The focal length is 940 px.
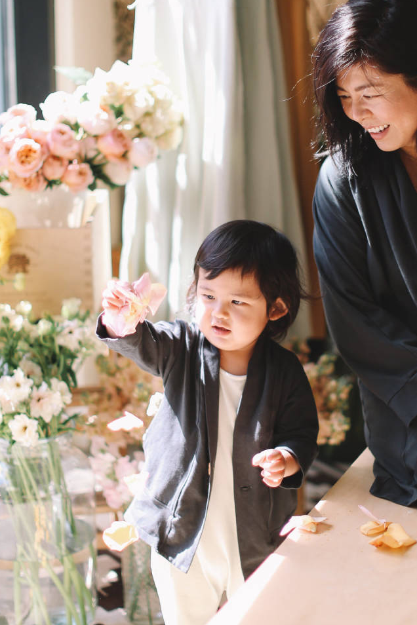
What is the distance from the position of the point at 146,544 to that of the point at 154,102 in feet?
3.14

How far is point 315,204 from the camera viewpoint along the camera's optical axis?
1.68 meters

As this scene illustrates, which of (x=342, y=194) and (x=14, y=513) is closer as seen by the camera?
(x=342, y=194)

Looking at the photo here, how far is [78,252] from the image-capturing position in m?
2.00

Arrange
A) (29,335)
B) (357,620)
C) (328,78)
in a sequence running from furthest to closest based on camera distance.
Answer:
1. (29,335)
2. (328,78)
3. (357,620)

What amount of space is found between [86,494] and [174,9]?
1.10m

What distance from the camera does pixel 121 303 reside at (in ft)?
4.89

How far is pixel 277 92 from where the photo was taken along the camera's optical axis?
224 centimetres

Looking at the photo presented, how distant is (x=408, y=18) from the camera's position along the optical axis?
4.79 feet

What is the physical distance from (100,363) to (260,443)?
2.33 feet

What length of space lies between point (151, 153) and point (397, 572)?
1.02 m

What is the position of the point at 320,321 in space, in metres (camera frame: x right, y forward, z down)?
(0.31, 2.61, 0.02)

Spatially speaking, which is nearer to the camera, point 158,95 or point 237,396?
point 237,396

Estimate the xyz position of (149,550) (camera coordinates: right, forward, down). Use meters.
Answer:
(-0.13, 2.06, 0.52)

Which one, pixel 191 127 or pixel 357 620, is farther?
pixel 191 127

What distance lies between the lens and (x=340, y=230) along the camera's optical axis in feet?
5.34

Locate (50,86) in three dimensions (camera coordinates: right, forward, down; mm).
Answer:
(-416, 2466, -596)

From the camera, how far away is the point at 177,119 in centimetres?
203

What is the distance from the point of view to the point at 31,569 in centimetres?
199

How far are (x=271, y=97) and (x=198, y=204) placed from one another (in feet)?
1.02

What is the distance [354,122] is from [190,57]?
67cm

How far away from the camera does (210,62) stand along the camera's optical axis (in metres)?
2.10

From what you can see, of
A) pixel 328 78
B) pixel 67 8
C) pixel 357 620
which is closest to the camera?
pixel 357 620
